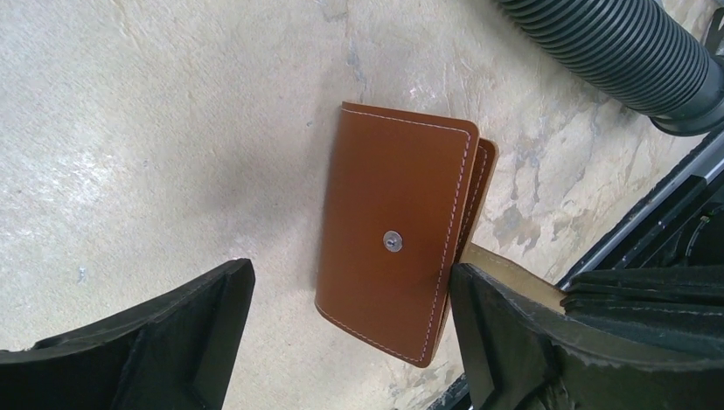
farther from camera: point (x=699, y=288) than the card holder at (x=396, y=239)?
no
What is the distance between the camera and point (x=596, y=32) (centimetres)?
Maybe 17.7 cm.
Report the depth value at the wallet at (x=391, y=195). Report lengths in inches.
Roughly 6.2 in.
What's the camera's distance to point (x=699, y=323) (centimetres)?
Maybe 10.0 cm.
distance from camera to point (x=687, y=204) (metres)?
About 0.331 m from the camera.
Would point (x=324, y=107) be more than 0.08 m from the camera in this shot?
yes
